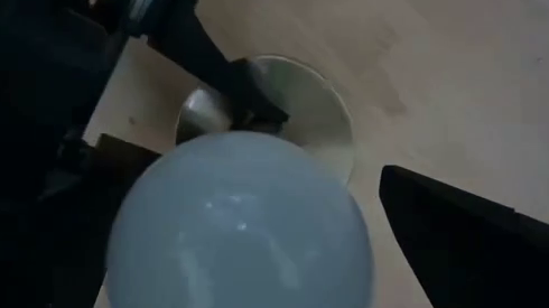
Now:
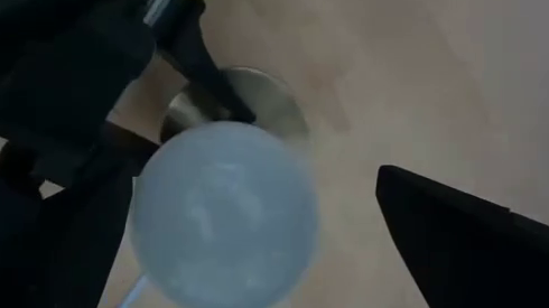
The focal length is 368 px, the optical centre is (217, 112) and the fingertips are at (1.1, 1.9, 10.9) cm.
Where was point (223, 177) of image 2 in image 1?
[234, 210]
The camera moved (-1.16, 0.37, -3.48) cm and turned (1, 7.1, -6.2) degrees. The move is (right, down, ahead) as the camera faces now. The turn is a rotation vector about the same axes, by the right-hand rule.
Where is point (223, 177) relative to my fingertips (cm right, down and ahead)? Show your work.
In image 1: (234, 210)
Lens distortion: small
Without the rotation = (234, 210) rotated by (-1, -7.1, 6.2) degrees = (177, 216)
Shift in x = 177 − 223 = -46 px
Pixels from centre = 177 − 217 = -40 px
Depth = (focal length × move right − pixels from centre × move ahead) ÷ shift = (368 × (-1.16) − (-40) × (-3.48)) ÷ (-46) = (-426.88 − 139.2) ÷ (-46) = -566.08 ÷ (-46) = 12.3 cm
Right of the camera = (x − centre x) × depth ÷ focal length = (223 − 217) × 12.3 ÷ 368 = 0.2 cm
Down from the camera = (y − centre y) × depth ÷ focal length = (177 − 112) × 12.3 ÷ 368 = 2.2 cm
Offset = (right, down, depth) − fingertips = (0.2, 2.2, 12.3) − (1.1, 1.9, 10.9) = (-0.9, 0.3, 1.4) cm
Is that point where the fingertips would close? maybe
